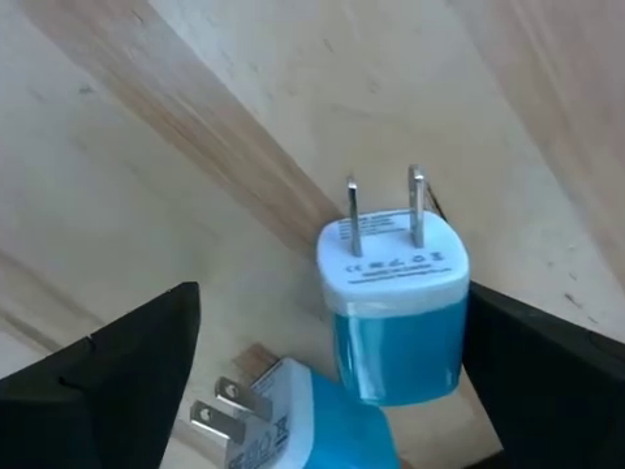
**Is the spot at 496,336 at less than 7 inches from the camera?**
yes

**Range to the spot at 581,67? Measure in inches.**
around 3.7 inches

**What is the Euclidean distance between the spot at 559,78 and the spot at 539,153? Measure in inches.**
around 0.7 inches

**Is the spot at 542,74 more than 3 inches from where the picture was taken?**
yes

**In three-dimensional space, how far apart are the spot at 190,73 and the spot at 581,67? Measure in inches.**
around 3.3 inches

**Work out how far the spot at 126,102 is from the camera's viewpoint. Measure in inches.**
around 3.6 inches

